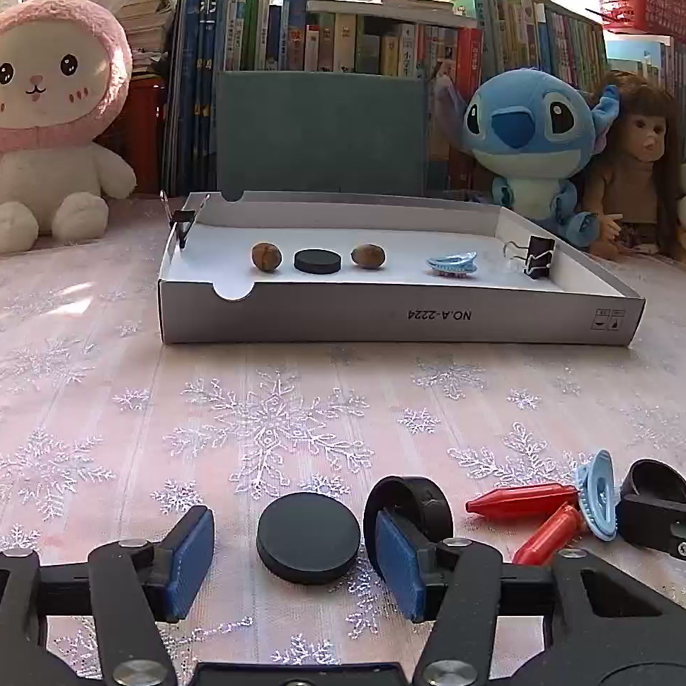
In a depth map where nearer surfaces are rendered brighter, which of the small brown nut located at [264, 254] or the black disc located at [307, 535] would appear brighter?
Answer: The black disc.
Moving straight at a fixed speed, which of the black disc or the small brown nut located at [264, 254] would take the camera fewer seconds to touch?
Answer: The black disc.
Which is nearer to bumping into the top border of the picture: the black disc or the small brown nut located at [264, 254]?
Answer: The small brown nut.
